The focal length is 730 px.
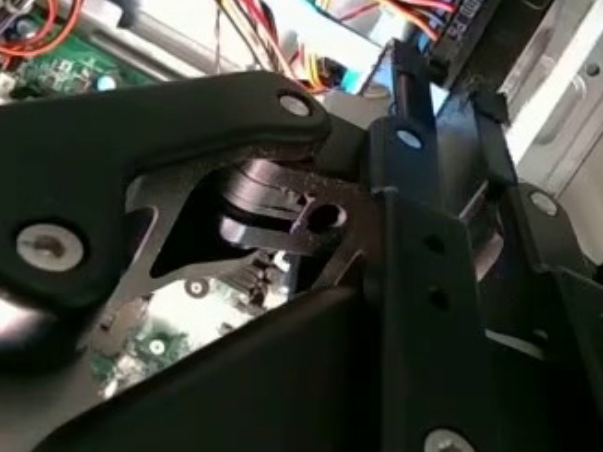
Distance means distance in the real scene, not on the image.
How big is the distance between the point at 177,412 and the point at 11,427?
0.048 ft

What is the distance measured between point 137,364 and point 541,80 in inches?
10.90

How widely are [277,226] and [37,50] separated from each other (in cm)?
23.5

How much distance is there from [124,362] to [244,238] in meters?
0.288

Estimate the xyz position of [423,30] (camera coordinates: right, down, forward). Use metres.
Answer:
(0.029, -0.046, 0.167)

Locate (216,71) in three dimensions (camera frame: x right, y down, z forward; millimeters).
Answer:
(-38, -70, 333)

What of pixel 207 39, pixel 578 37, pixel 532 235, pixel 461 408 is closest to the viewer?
pixel 461 408

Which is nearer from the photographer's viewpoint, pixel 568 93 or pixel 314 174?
pixel 314 174

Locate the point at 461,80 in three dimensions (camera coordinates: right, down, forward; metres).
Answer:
(0.038, -0.034, 0.168)

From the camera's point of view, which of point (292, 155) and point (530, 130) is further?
point (530, 130)

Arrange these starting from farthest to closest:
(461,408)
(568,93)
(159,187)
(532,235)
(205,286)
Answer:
1. (205,286)
2. (568,93)
3. (532,235)
4. (159,187)
5. (461,408)

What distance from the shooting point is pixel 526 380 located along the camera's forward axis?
88 mm

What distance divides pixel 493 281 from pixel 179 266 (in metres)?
0.048

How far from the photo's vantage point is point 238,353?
0.077 meters

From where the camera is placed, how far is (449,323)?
0.081m

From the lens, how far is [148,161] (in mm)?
88

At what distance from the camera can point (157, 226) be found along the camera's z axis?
0.099m

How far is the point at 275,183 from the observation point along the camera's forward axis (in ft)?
0.361

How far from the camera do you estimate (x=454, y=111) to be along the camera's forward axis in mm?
155

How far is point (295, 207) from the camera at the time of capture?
0.373ft

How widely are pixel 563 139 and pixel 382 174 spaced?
0.236m

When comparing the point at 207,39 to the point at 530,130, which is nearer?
the point at 530,130

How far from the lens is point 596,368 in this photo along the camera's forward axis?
84mm
